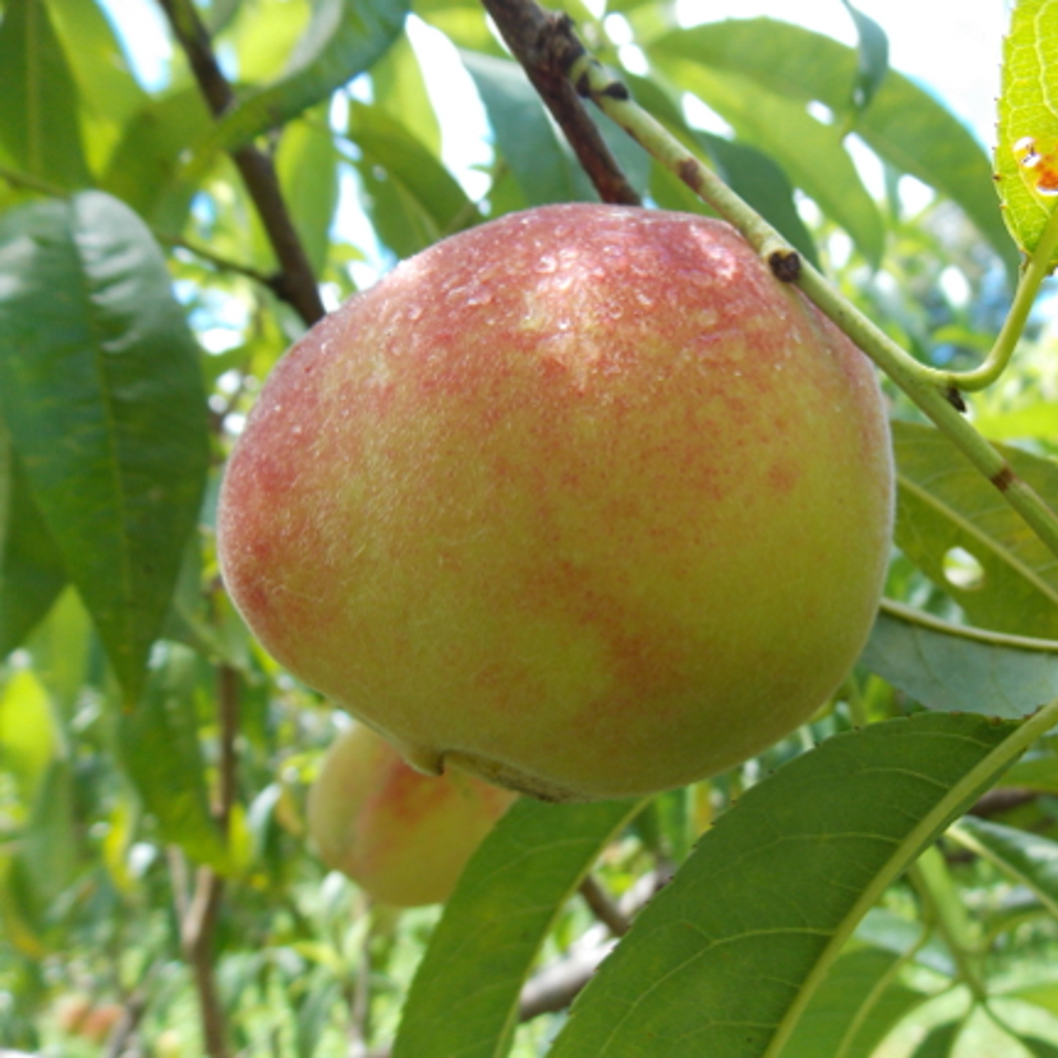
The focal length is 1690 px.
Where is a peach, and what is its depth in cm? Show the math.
Position in the image: (568, 504)
Opposite edges: (219, 524), (892, 484)
Size in the image = sqrt((892 - 219)^2 + (524 - 484)^2) = 674 px
Real size ≈ 6.8 cm
Distance = focal length * real size / size in the image = 1690 * 6.8 / 674 = 17.1 cm
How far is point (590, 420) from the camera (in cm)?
16.6
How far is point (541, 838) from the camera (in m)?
0.230
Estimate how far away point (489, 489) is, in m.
0.164
